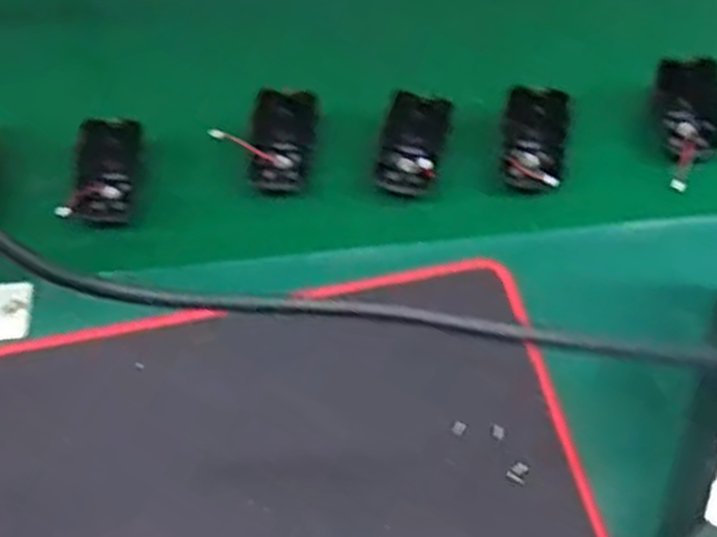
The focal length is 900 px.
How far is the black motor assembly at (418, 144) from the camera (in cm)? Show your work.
Endpoints: (425, 96), (396, 196)
Physical size ≈ 7.0 cm
Size in the image = √((425 - 396)² + (196 - 96)²) = 104 px
Distance = focal length · physical size / size in the image = 900 · 7.0 / 104 = 60.6 cm
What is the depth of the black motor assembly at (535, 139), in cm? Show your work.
Endpoints: (540, 88), (527, 193)
Physical size ≈ 7.1 cm
Size in the image = √((540 - 527)² + (193 - 88)²) = 106 px
Distance = focal length · physical size / size in the image = 900 · 7.1 / 106 = 60.3 cm
